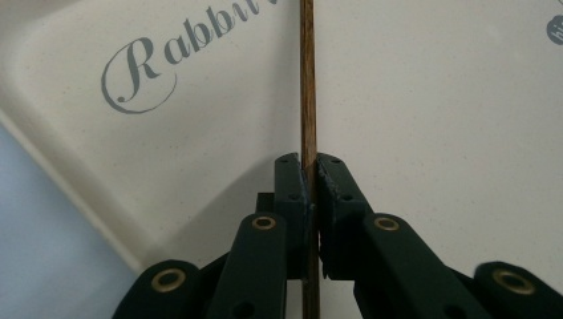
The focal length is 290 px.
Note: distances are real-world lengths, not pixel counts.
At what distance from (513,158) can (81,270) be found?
196 mm

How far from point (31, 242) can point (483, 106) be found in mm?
210

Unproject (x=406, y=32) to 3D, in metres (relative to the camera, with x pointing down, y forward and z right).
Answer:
(-0.072, 0.163, 0.071)

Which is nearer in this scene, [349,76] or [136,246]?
[136,246]

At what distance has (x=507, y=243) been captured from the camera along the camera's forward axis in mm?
129

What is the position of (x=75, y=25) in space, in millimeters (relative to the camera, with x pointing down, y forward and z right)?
(-60, 127, -92)

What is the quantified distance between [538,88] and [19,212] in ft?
0.846

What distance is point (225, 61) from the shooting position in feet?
0.443

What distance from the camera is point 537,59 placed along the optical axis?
175 mm

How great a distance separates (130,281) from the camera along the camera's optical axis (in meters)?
0.100

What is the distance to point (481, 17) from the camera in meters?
0.179

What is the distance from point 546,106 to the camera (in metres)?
0.162

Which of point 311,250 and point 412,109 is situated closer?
point 311,250

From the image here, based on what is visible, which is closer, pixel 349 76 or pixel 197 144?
pixel 197 144

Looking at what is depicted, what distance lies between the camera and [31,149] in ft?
0.320

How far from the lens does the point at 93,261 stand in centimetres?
10.0

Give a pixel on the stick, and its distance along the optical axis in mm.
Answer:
(307,80), 111 mm
